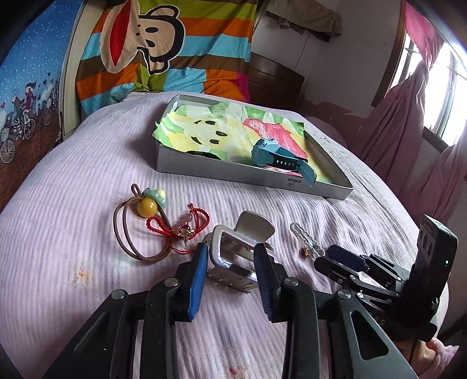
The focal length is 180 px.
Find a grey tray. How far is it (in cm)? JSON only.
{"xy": [233, 172], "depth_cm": 21.3}
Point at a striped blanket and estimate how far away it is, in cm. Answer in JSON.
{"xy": [163, 58], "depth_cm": 90.8}
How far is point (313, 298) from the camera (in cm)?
6.4
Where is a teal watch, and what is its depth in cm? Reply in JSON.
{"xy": [277, 157], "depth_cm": 23.9}
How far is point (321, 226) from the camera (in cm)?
22.2
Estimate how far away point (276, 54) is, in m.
1.220
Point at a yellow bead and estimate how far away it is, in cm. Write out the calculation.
Location: (146, 204)
Edge pixels: (140, 216), (153, 199)
Size in the image = √((153 − 140)² + (216 − 199)²) = 21 px
Physical size ≈ 1.7 cm
Depth = focal length × physical size / size in the image = 180 × 1.7 / 21 = 14.6 cm
